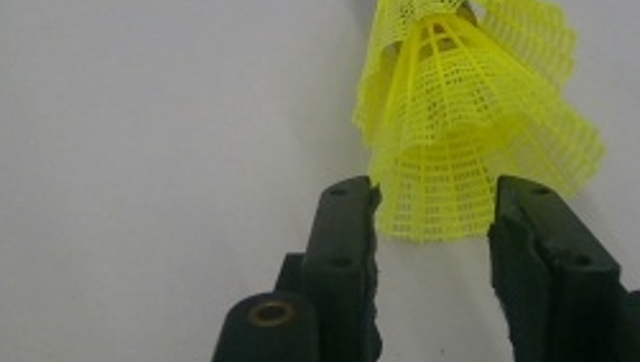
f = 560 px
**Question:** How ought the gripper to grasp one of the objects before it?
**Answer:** Gently, to avoid crushing it

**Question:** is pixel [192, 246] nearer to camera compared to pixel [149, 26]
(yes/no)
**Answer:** yes

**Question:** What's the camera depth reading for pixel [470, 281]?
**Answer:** 167 mm

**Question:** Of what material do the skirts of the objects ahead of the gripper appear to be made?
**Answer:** They appear to be made of thin, perforated plastic.

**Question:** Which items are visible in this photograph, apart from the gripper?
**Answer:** Yellow shuttlecocks on a pale surface

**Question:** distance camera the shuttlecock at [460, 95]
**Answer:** 137 mm

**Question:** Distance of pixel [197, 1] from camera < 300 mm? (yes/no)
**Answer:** yes

